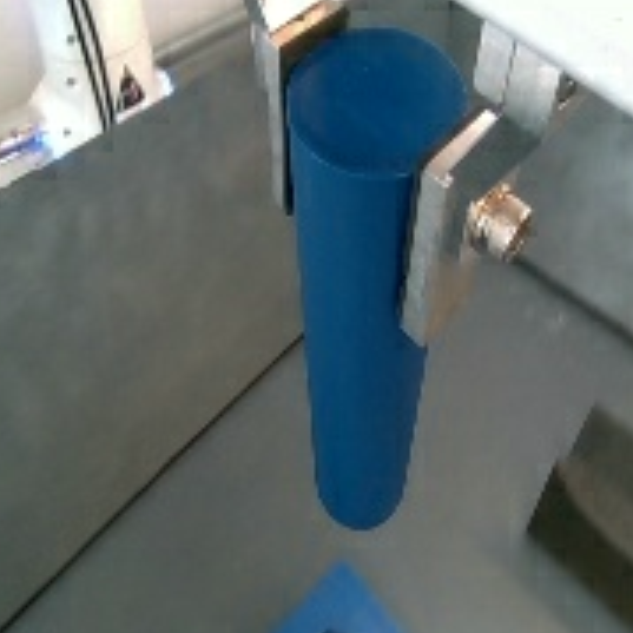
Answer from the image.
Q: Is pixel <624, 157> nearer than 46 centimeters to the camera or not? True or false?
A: false
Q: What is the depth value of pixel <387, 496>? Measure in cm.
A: ~21.7 centimeters
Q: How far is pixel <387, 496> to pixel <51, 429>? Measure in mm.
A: ~316 millimeters
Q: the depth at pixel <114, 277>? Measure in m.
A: ~0.464 meters
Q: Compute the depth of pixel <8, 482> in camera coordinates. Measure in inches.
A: ~16.2 inches
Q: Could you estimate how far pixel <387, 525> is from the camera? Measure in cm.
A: ~45.4 centimeters
